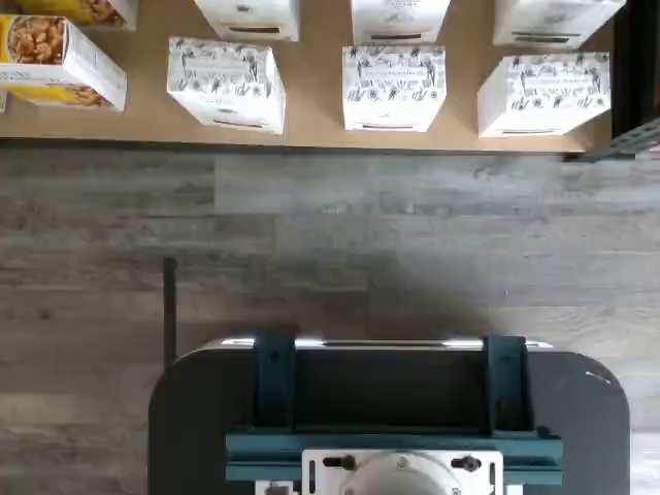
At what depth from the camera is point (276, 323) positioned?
3.264 ft

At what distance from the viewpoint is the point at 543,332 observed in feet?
3.238

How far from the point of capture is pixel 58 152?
39.55 inches

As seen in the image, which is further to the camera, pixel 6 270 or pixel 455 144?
pixel 6 270

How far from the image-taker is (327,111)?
93.3 centimetres

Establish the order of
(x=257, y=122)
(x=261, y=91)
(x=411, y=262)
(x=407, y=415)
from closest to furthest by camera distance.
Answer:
(x=407, y=415), (x=261, y=91), (x=257, y=122), (x=411, y=262)

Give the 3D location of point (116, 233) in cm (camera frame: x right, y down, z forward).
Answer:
(-35.7, -4.1, 100.1)

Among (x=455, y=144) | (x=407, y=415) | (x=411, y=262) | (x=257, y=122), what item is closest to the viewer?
(x=407, y=415)

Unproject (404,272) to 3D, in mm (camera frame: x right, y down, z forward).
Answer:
(106, 22, 991)

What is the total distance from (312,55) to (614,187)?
0.514 metres

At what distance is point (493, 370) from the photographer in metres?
0.598

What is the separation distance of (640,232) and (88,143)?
0.881m

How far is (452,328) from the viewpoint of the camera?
98.9cm

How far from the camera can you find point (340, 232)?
0.994 metres

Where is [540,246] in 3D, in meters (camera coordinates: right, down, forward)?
(0.321, -0.019, 0.989)

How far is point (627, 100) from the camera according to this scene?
3.002ft

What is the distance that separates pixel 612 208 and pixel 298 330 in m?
0.532

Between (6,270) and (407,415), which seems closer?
(407,415)

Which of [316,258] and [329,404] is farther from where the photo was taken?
[316,258]

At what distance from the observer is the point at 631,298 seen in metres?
0.984

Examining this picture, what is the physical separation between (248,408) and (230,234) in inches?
16.24

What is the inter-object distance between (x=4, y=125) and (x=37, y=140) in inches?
2.26

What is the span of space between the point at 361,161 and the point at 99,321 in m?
0.491
